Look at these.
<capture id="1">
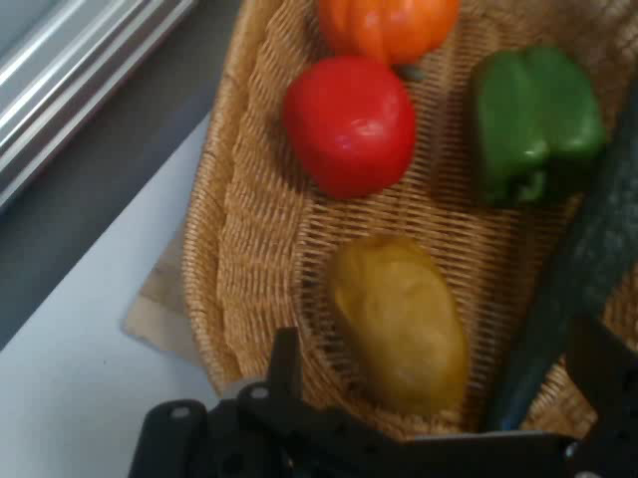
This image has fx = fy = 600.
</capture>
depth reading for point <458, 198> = 14 inches
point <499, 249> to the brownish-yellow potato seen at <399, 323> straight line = 4 inches
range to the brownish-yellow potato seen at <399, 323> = 11 inches
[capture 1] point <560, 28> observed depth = 16 inches
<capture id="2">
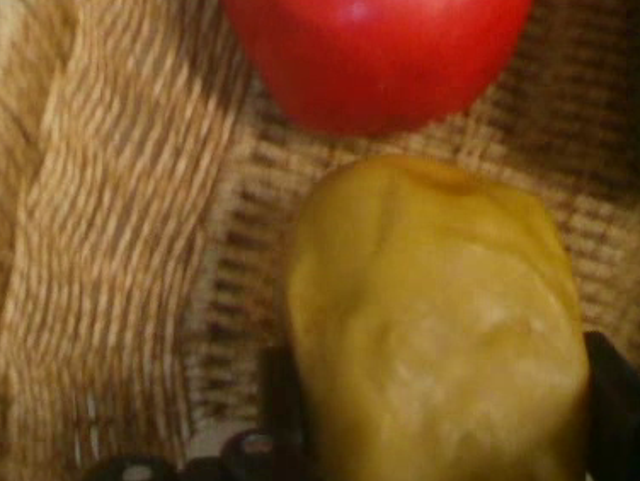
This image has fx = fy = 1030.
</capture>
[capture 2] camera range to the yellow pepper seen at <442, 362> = 6 inches
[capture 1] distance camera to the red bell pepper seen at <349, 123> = 12 inches
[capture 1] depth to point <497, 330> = 13 inches
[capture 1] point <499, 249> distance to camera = 14 inches
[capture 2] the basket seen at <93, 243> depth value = 10 inches
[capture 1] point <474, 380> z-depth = 13 inches
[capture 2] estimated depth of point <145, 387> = 10 inches
